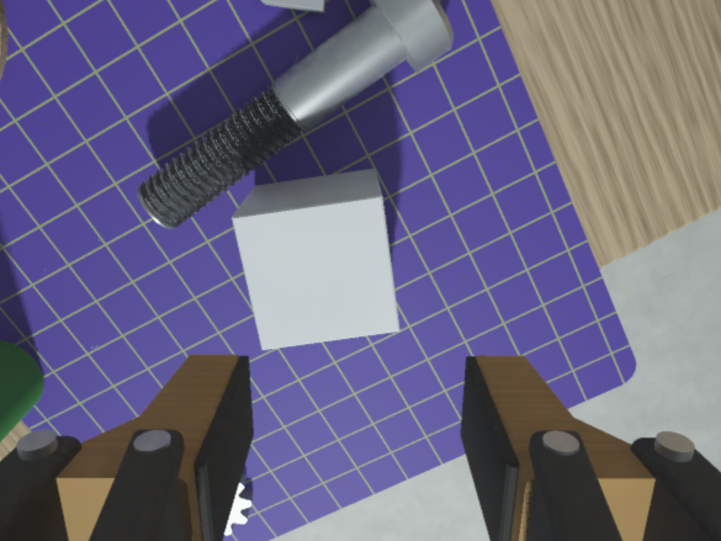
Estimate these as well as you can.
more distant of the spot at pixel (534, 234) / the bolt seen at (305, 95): The spot at pixel (534, 234).
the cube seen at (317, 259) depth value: 175 millimeters.
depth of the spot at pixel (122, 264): 222 millimeters.
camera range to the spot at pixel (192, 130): 205 millimeters.
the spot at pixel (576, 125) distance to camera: 208 millimeters.
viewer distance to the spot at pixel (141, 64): 197 millimeters.
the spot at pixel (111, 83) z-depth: 199 millimeters.
